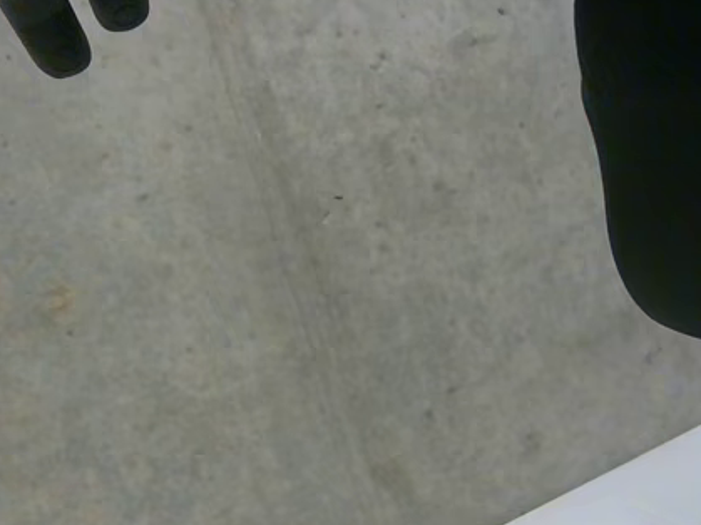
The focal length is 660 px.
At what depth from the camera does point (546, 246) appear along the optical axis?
0.84 m

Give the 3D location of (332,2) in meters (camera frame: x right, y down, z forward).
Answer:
(-0.022, -0.313, 0.770)

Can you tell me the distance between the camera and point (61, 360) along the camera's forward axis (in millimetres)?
663

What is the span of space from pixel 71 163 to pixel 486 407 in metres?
0.55

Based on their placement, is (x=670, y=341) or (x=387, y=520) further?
(x=670, y=341)

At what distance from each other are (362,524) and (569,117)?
1.851ft

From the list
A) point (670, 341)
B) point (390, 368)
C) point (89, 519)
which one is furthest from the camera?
point (670, 341)

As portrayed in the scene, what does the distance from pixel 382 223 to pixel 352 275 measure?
0.235 ft

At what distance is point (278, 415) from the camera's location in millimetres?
728

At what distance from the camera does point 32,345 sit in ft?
2.15

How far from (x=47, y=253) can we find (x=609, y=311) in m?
0.68

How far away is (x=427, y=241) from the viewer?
791 millimetres

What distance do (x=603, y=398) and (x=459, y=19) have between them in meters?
0.51

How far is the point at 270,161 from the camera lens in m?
0.74

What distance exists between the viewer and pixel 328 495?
740mm

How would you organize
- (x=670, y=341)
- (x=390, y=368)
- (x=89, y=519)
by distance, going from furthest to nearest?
(x=670, y=341), (x=390, y=368), (x=89, y=519)

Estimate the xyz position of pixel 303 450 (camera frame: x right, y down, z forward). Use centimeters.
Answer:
(-5.2, 20.6, 73.4)

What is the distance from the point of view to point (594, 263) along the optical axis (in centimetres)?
85.9

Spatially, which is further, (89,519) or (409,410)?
(409,410)

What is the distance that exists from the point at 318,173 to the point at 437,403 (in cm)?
30.3

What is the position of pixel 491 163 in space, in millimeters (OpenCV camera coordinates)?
(175, -125, 822)

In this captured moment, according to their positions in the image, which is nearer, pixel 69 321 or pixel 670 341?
pixel 69 321

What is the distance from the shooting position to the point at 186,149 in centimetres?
71.1
